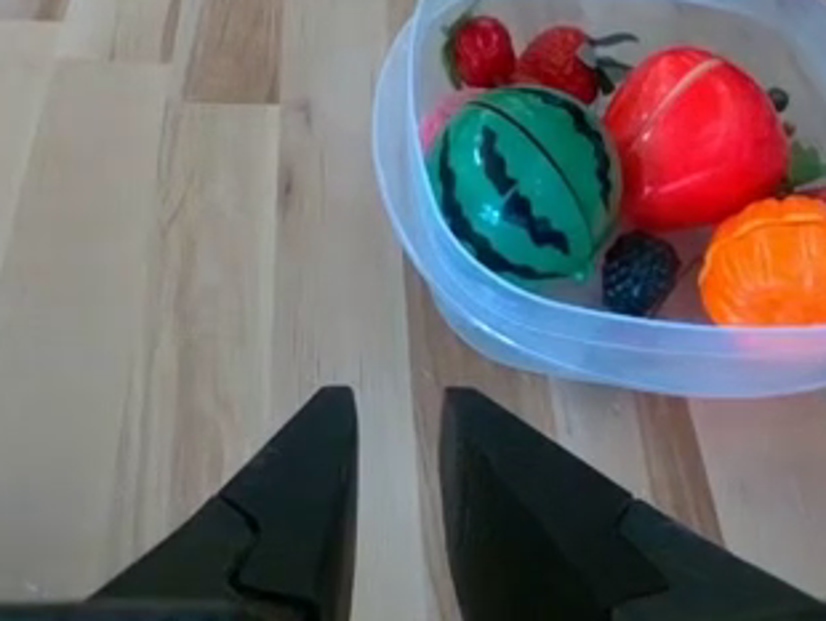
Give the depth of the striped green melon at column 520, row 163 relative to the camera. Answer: 235 mm.
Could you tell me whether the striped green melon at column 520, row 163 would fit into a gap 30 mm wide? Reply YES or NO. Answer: NO.
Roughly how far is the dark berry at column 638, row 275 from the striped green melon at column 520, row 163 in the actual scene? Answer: 60 mm.
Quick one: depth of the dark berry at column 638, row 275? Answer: 264 mm.
